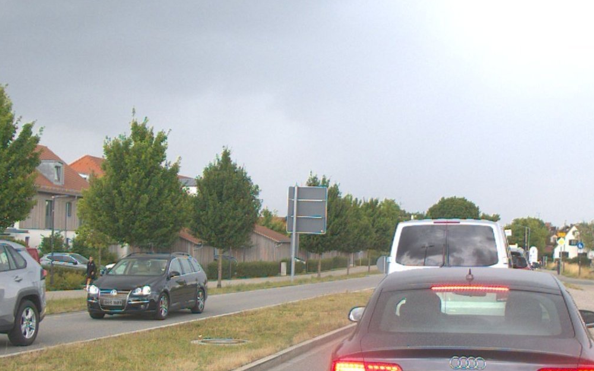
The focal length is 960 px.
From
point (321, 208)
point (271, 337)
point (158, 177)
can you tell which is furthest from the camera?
point (321, 208)

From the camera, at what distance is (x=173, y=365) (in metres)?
11.9

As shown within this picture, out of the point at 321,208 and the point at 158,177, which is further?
the point at 321,208

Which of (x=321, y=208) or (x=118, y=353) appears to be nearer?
(x=118, y=353)

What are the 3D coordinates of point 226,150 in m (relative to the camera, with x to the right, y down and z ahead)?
(-3.78, -1.77, 51.00)

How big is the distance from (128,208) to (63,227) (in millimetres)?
42568

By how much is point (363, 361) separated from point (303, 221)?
183 ft

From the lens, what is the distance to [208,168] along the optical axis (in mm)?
50161

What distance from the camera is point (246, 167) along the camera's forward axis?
51.2 meters

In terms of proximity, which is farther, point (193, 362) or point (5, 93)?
point (5, 93)

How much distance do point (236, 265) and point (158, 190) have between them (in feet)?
110

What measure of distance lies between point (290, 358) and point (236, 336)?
11.2ft

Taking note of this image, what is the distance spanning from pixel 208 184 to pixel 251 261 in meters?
27.9

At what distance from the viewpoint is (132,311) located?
2085 centimetres

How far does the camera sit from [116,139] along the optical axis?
129 ft

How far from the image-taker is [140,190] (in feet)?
125

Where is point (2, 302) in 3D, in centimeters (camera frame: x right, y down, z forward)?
(-446, 168, 1423)

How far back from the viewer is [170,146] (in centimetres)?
3945

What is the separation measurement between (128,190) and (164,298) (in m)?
16.6

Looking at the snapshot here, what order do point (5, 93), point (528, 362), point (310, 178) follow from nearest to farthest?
point (528, 362) < point (5, 93) < point (310, 178)

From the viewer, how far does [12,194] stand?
26373 mm

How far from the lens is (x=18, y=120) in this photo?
27288 mm

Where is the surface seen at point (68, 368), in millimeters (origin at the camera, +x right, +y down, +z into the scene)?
(-2732, 2089, 11264)
